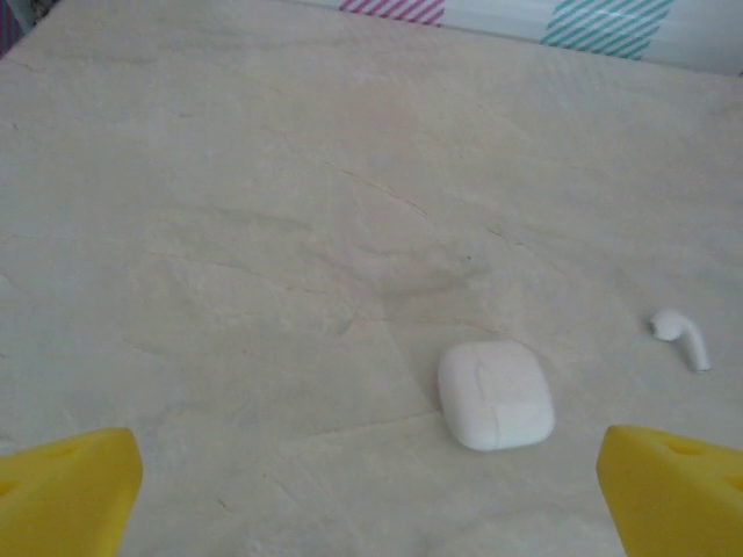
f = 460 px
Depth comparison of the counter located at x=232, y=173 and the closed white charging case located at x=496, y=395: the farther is the counter.
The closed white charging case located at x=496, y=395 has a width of 1.8in.
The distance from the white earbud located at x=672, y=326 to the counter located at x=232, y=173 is 9.8in.
